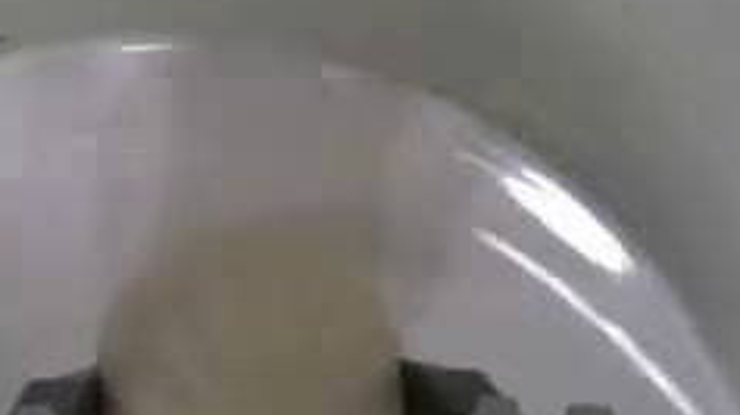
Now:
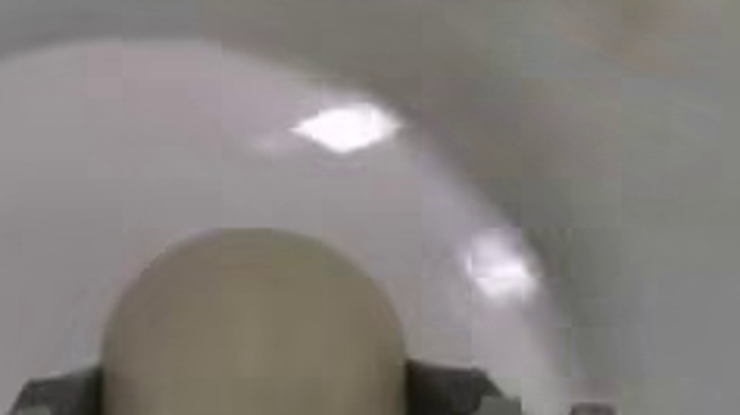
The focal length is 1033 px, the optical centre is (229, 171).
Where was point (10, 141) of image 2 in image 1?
out of view
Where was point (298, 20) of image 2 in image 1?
out of view
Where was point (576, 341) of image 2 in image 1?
[686, 283]
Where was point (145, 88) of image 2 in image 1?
[0, 130]
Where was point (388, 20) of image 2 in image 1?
out of view
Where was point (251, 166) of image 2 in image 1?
[179, 190]
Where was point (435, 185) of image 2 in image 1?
[431, 135]
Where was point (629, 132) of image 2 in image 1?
out of view
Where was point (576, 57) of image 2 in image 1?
out of view
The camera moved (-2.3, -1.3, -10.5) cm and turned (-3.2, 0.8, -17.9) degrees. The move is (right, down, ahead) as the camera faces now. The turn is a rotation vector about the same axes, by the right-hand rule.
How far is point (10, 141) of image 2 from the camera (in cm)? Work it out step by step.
Match in image 1: out of view, so can't triangulate
Estimated depth ≈ 35.7 cm
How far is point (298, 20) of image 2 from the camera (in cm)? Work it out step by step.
Match in image 1: out of view, so can't triangulate
Estimated depth ≈ 38.7 cm
